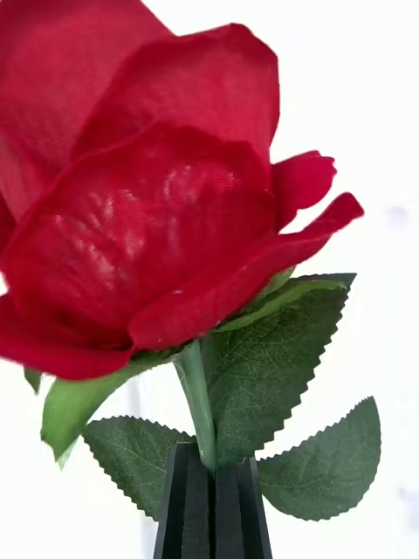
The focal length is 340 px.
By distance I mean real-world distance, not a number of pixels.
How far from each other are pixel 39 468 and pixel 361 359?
0.960ft

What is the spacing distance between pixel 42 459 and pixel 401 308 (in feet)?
1.12

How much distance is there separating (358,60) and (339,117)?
0.188 ft

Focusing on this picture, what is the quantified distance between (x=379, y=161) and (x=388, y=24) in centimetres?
12.7

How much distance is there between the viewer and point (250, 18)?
29.4cm

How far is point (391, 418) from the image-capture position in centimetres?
32.2

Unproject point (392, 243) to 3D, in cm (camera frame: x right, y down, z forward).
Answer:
(17.5, -3.5, 31.9)

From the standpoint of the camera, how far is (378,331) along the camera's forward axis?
318 mm

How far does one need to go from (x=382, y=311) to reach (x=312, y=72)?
0.746ft

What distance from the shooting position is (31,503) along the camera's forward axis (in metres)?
0.28

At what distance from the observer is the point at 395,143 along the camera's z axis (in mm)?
320

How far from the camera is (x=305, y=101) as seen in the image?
305 millimetres

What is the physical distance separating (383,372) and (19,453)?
32.4 cm

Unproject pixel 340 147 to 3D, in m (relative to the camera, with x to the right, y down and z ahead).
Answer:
(0.124, -0.122, 0.312)

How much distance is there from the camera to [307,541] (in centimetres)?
30.9

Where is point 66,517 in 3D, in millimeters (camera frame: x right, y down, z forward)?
(-114, 195, 280)

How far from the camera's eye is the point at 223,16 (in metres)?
0.29

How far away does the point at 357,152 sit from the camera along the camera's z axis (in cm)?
31.5
